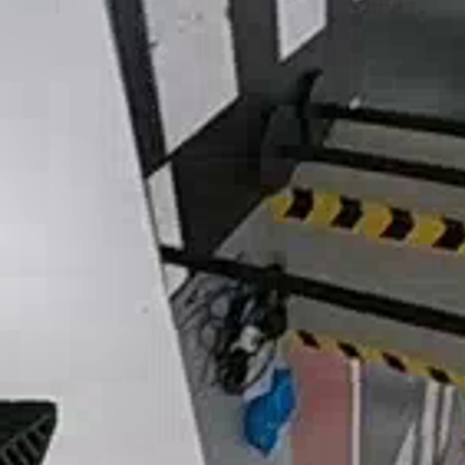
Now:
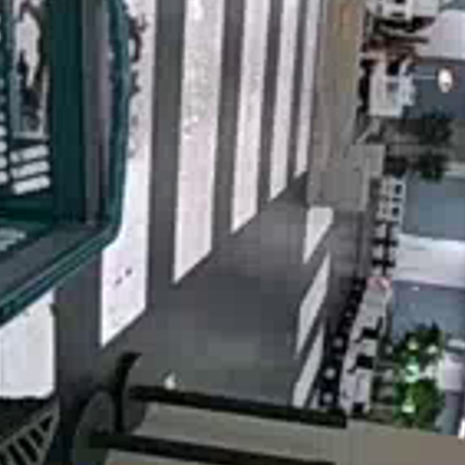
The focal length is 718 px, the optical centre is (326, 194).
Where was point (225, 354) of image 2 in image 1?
[412, 83]
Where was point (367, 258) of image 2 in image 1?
out of view
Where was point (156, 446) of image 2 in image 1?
[343, 158]
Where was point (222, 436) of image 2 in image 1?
[407, 156]
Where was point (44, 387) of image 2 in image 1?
[226, 97]
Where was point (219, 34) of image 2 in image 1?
out of view
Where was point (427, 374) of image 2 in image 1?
out of view
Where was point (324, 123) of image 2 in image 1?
out of view
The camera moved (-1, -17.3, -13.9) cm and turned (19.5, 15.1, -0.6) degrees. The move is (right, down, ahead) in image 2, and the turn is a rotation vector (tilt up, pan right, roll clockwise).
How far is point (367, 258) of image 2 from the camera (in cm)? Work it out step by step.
Match in image 1: out of view, so can't triangulate
Depth by eye ≈ 1398.4 cm
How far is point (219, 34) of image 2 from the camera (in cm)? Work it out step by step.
Match in image 1: out of view, so can't triangulate
Depth by eye ≈ 351.5 cm
